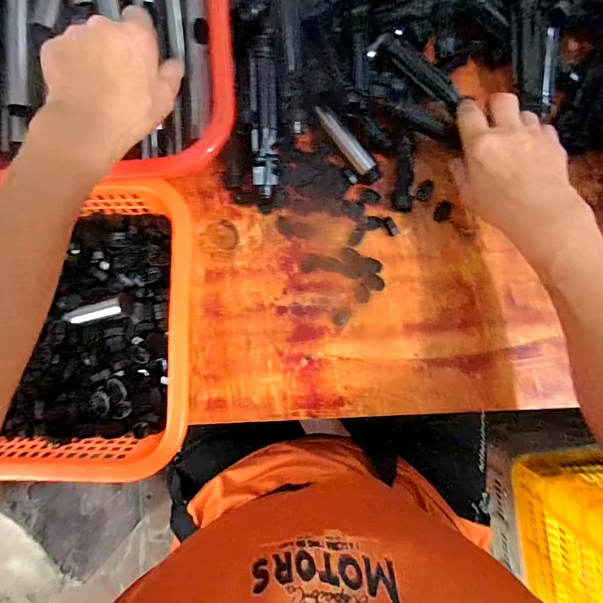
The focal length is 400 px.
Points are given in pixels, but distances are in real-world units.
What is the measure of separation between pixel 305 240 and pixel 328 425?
1.029 ft

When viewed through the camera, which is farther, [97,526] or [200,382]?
[97,526]

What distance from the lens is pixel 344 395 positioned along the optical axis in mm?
406

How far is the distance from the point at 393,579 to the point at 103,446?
257 mm

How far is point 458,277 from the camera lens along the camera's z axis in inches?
16.26

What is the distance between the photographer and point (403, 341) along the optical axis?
1.354 ft

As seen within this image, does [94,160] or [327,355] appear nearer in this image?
[94,160]

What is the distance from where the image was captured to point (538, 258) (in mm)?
311

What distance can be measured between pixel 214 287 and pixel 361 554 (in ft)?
0.896

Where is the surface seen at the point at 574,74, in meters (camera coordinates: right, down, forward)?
(0.280, -0.233, 0.404)

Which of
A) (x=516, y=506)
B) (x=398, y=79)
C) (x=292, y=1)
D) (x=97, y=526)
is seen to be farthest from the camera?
(x=97, y=526)

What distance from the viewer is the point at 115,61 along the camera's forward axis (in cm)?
26.8

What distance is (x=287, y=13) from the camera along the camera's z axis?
35.2cm

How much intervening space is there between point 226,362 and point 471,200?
0.285 m

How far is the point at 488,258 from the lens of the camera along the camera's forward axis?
41.3 centimetres

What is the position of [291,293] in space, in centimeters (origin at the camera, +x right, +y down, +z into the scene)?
(-1.1, -0.9, 41.8)

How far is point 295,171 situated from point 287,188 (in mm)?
20

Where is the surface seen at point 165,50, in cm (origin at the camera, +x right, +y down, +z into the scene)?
(-12.9, -23.8, 37.0)

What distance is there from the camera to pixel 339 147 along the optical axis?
40.6cm

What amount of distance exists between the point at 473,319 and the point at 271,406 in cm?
22.5

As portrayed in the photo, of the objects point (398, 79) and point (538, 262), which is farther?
point (398, 79)

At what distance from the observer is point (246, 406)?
0.410 metres

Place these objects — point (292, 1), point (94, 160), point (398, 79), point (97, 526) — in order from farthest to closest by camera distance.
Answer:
point (97, 526) > point (398, 79) > point (292, 1) > point (94, 160)
